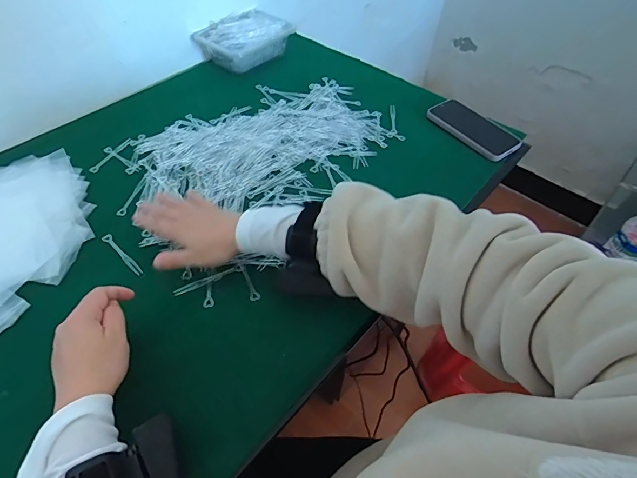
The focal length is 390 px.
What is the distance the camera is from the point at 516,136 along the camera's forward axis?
2.195 feet

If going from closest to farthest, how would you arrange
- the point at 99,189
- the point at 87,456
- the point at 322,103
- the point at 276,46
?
the point at 87,456, the point at 99,189, the point at 322,103, the point at 276,46

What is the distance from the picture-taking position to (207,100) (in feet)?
2.339

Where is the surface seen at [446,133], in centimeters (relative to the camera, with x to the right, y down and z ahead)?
(21.9, -18.1, 67.0)

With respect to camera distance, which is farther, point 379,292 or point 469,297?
point 379,292

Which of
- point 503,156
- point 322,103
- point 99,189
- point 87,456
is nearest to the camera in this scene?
point 87,456

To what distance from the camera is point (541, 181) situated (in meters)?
1.524

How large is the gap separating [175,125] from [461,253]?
0.525 m

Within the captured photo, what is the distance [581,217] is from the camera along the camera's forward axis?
4.919 feet

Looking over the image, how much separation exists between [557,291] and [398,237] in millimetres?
138

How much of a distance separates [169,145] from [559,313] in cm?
57.6

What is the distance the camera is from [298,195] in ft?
1.879

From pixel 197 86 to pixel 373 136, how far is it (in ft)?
1.160

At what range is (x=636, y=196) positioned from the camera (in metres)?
1.057

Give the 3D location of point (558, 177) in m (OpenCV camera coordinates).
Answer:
(0.899, -0.232, 1.468)

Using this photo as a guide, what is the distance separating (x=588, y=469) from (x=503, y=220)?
0.738 ft

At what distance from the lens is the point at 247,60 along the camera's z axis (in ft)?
2.456

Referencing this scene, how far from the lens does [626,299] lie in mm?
241

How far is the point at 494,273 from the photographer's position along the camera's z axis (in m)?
0.322

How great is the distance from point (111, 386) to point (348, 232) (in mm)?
260

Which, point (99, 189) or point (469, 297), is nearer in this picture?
point (469, 297)

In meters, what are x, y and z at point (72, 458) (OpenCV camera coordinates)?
(-0.193, 0.171, 0.307)

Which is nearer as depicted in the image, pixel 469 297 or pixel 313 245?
pixel 469 297
